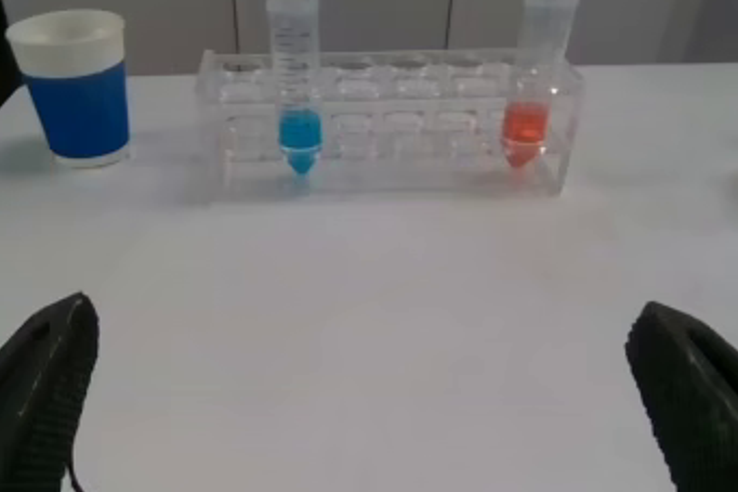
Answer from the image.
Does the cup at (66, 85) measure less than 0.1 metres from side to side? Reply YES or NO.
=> YES
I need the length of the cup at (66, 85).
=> 0.107 metres
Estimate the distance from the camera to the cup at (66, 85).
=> 0.465 metres
